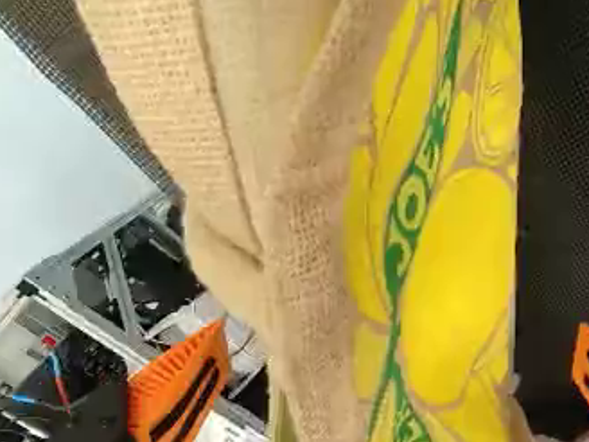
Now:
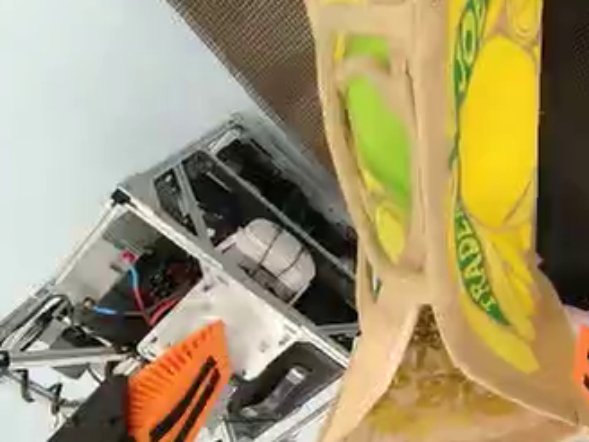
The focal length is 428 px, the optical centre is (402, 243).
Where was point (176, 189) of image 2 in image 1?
[104, 267]
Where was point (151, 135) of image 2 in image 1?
[101, 183]
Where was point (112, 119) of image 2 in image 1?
[58, 165]
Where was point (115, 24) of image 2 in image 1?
hidden
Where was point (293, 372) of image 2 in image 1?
out of view
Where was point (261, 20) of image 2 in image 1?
hidden
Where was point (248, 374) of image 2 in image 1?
out of view
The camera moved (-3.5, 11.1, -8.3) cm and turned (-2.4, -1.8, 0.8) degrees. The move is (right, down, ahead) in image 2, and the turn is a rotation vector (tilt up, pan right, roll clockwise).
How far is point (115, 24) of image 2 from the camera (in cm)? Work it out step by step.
Match in image 1: hidden, so can't triangulate
Depth ≈ 102.6 cm
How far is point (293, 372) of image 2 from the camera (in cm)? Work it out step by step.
Match in image 1: out of view, so can't triangulate
Depth ≈ 82.1 cm
